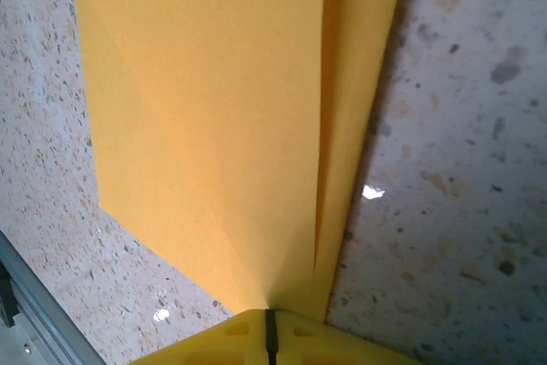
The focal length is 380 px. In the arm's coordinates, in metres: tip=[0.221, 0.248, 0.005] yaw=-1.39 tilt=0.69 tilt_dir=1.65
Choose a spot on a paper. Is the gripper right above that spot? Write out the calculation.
Paper: pixel (208, 97)
Going straight down, the gripper lands at: (276, 327)
Error right in the picture ≈ -0.017 m
Error up in the picture ≈ 0.054 m
Picture right, in the arm's axes = (cos(yaw), sin(yaw)) = (cos(-1.39), sin(-1.39)) = (0.180, -0.984)
Picture up, in the arm's axes = (-sin(yaw), cos(yaw)) = (0.984, 0.180)
Move = error right · picture right + error up · picture up = -0.017 · (0.180, -0.984) + 0.054 · (0.984, 0.180) = (0.050, 0.026) m
Goal = tip + move = (0.221, 0.248) + (0.050, 0.026) = (0.271, 0.274) m
Distance to move = √(0.050² + 0.026²) = 0.056 m
Lined up (within 0.02 m)? 0.056 ≥ 0.02, so no
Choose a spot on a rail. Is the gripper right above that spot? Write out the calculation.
Rail: pixel (46, 313)
Going straight down, the gripper lands at: (276, 327)
Error right in the picture ≈ -0.219 m
Error up in the picture ≈ -0.119 m, ignoring height (the point only appears above the landing spot because of the viewpoint)
Picture right, in the arm's axes = (cos(yaw), sin(yaw)) = (cos(-1.39), sin(-1.39)) = (0.180, -0.984)
Picture up, in the arm's axes = (-sin(yaw), cos(yaw)) = (0.984, 0.180)
Move = error right · picture right + error up · picture up = -0.219 · (0.180, -0.984) + (-0.119) · (0.984, 0.180) = (-0.157, 0.194) m
Goal = tip + move = (0.221, 0.248) + (-0.157, 0.194) = (0.064, 0.442) m
Distance to move = √((-0.157)² + 0.194²) = 0.250 m
Lined up (within 0.02 m)? 0.250 ≥ 0.02, so no
